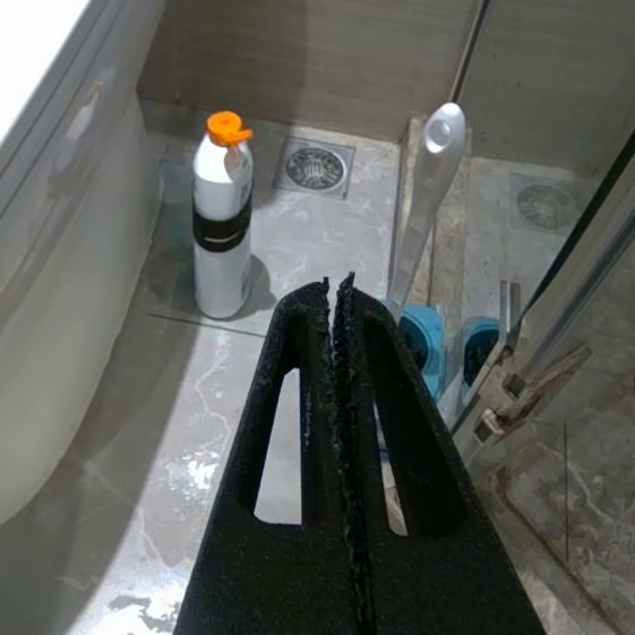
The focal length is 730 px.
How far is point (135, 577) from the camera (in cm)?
62.5
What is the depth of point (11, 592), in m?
0.617
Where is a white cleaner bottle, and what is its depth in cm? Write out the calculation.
Pixel: (223, 230)
Opposite edges: (191, 214), (250, 214)
Size in pixels = 250 - 191 = 59 px
Actual size ≈ 5.2 cm
Depth = focal length × actual size / size in pixels = 730 × 5.2 / 59 = 64.3 cm
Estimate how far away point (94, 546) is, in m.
0.638
